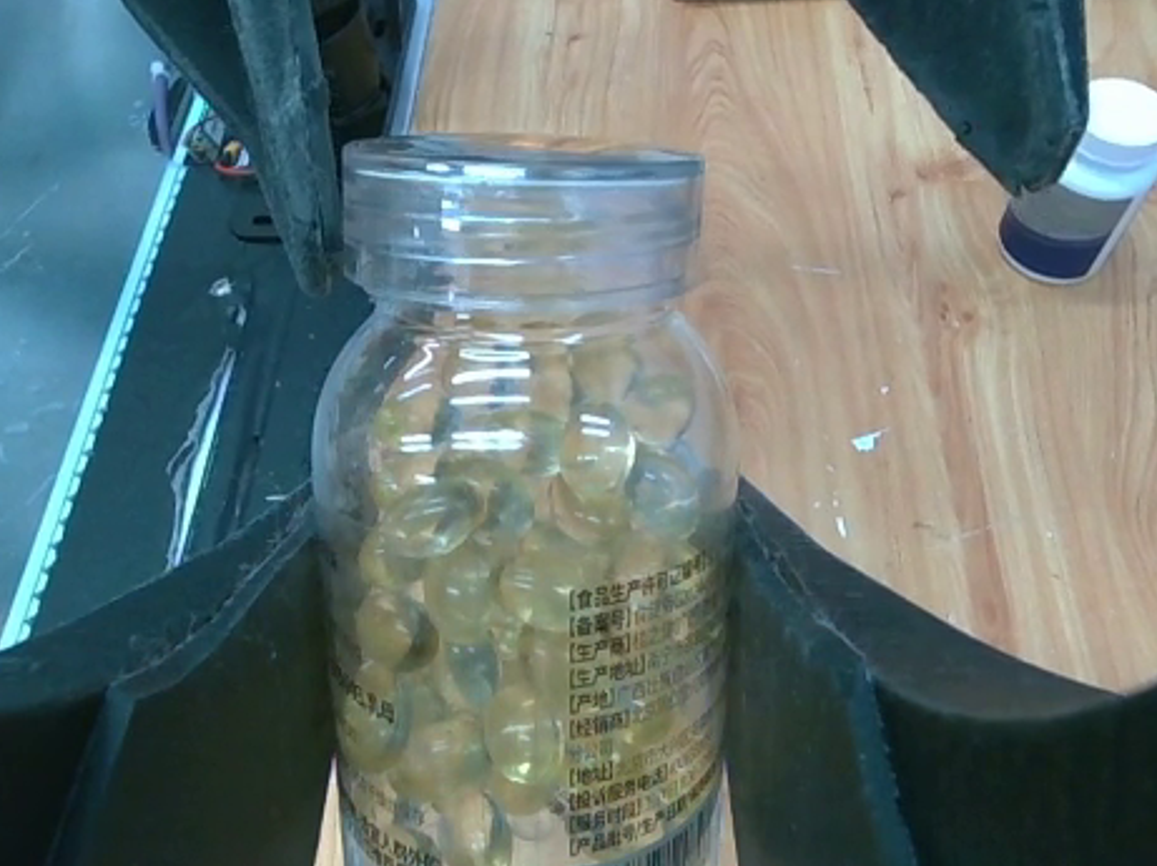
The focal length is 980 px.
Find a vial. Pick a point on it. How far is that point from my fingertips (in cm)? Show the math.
Where the fingertips would meet: at (534, 494), depth ≈ 14.9 cm
Vial: at (1062, 232), depth ≈ 42.9 cm
Ahead = object depth - fingertip depth = 42.9 - 14.9 = 28.0 cm
Right of the fingertips ≈ 22.1 cm
Down from the fingertips ≈ -7.8 cm
Straight-line distance = √(ahead² + right² + down²) = √(28.0² + 22.1² + (-7.8)²) = 36.5 cm
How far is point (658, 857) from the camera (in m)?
0.111
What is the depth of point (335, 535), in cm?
11.1
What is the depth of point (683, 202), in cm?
10.8
